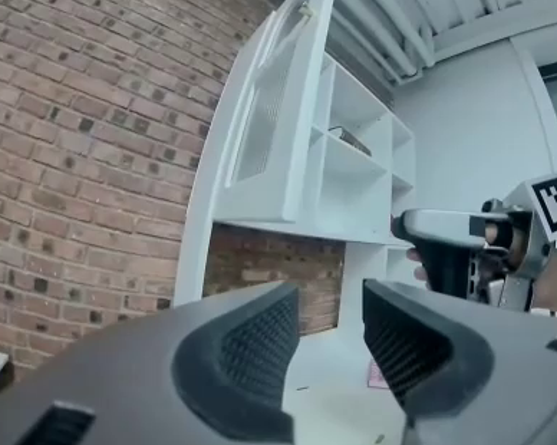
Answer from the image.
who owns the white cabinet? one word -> Unknown
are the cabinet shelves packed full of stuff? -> No, they're mostly empty.
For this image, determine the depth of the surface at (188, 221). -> Roughly 62.1 cm from the viewpoint.
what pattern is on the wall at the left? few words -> brick with pale mortar lines
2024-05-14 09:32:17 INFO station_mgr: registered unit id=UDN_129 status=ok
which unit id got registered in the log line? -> The registered unit id is UDN_129.
